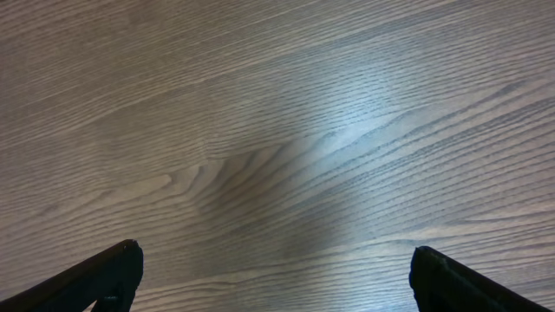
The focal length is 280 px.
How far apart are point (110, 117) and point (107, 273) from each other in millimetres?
297

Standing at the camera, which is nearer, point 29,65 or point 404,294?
point 404,294

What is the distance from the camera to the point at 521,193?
0.272 meters

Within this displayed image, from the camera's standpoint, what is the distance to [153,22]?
0.314 metres

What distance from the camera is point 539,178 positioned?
0.270 m

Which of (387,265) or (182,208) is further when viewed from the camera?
(182,208)

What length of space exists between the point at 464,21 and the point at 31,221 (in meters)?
0.531

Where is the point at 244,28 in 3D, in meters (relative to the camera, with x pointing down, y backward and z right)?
(-0.138, -0.302, -0.037)

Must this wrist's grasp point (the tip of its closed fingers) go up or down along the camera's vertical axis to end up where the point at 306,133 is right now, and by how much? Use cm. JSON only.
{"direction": "up", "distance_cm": 5.9}

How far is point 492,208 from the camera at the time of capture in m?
0.276

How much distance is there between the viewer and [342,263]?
29.4cm

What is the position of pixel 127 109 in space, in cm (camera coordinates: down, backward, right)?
(-5.4, -32.0, -17.2)

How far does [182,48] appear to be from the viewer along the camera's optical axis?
12.23 inches

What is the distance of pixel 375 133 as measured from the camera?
28.8 cm

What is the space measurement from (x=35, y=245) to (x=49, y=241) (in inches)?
0.78

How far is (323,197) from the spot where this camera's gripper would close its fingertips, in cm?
20.6

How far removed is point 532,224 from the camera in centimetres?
27.1

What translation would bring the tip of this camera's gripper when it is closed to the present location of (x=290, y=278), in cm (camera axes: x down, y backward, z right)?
(9.7, -20.6, 1.4)

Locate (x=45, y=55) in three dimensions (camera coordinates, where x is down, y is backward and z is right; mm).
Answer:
(-120, -332, -277)

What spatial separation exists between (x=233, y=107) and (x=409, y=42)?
193 millimetres

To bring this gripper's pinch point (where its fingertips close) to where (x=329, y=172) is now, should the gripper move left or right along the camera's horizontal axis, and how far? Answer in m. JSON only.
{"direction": "right", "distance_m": 0.054}

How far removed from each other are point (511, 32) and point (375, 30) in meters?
0.128

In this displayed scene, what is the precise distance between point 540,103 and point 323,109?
207 mm

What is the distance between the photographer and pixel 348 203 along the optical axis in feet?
0.959

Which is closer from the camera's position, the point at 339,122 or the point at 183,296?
the point at 339,122
